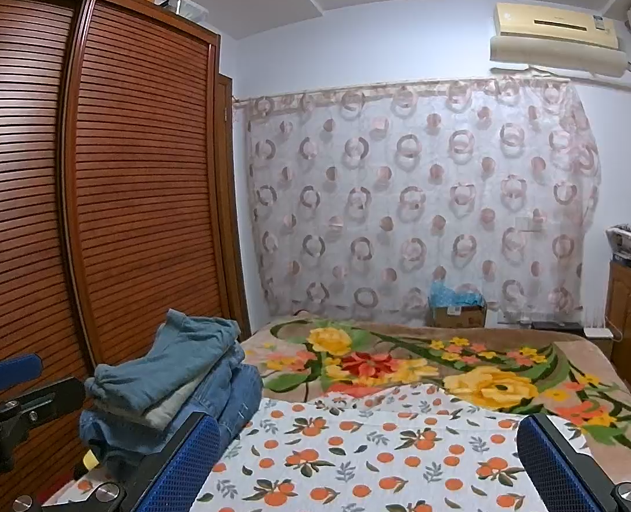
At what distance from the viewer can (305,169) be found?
241.3 cm

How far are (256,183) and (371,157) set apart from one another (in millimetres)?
863

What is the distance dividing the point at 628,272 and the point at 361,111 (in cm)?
190.1

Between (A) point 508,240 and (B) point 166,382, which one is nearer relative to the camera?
(B) point 166,382

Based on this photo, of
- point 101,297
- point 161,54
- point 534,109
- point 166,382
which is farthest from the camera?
point 534,109

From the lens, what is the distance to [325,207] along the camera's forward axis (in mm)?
2384

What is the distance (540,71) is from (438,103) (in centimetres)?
71.5

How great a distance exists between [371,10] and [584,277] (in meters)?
2.296

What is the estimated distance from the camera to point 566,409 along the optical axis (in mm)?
759

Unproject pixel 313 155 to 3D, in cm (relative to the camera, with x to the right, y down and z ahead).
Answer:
(-2.9, -68.0, 238.0)

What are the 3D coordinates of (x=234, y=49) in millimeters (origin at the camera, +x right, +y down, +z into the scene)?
(-690, -1658, 2483)

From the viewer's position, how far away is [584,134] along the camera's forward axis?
5.423 feet

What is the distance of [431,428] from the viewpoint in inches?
16.64

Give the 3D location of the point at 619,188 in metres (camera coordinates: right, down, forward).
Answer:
(1.807, -0.513, 1.598)

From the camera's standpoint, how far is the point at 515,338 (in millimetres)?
1306

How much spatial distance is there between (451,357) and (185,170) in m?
1.265

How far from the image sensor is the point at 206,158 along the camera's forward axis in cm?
150.1

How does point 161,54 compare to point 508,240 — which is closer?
point 161,54

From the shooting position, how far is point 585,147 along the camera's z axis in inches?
65.46

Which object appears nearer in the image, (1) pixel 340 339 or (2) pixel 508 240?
(1) pixel 340 339

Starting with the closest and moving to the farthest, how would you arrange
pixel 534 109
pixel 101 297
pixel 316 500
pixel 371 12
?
1. pixel 316 500
2. pixel 101 297
3. pixel 534 109
4. pixel 371 12

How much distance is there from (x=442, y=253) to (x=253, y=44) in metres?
2.172

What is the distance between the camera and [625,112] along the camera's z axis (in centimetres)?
150.3
